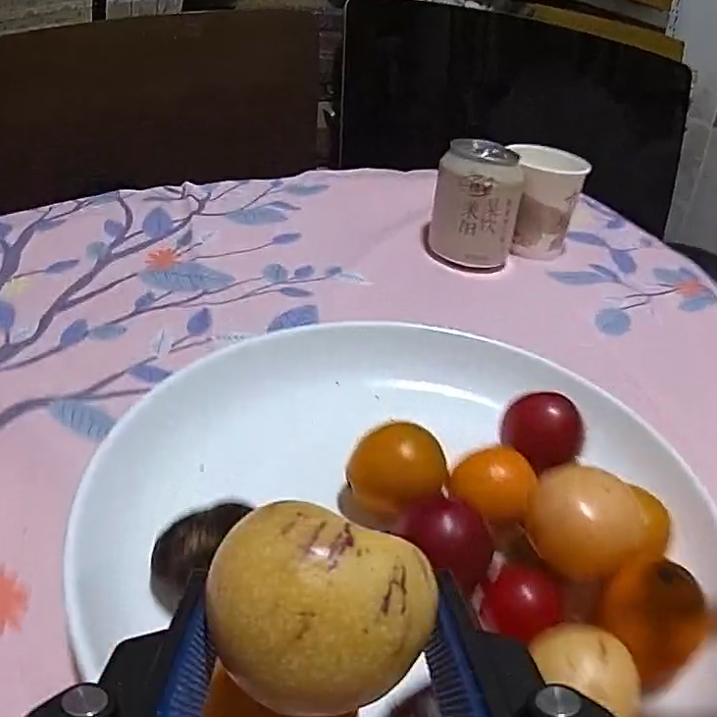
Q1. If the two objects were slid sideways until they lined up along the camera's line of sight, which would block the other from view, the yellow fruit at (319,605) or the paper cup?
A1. The yellow fruit.

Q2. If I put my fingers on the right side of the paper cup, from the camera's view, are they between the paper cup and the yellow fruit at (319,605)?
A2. No.

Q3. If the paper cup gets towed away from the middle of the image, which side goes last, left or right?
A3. Left.

